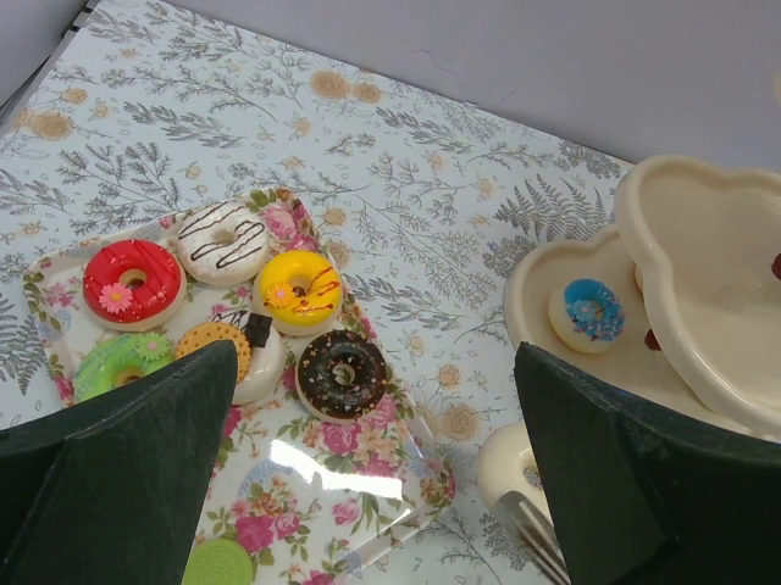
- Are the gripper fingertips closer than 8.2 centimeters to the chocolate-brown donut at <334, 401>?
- No
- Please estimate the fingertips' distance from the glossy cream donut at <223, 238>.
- 25.2 centimeters
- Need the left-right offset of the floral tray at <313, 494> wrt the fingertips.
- 4.6 centimeters left
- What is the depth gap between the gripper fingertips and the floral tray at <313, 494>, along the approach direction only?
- 2.5 centimeters
